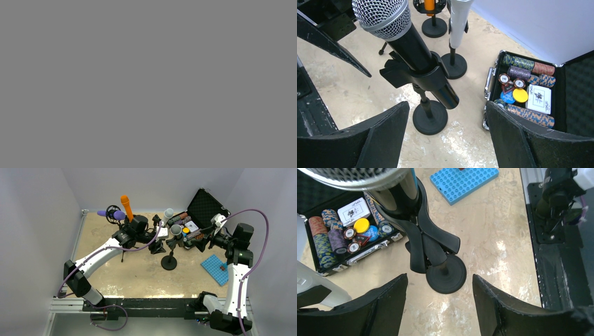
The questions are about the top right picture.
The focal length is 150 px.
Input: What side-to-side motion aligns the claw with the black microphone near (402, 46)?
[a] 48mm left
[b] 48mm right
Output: [a] 48mm left
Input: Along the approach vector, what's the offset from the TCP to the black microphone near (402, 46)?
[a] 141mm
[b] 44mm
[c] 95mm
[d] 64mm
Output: [d] 64mm
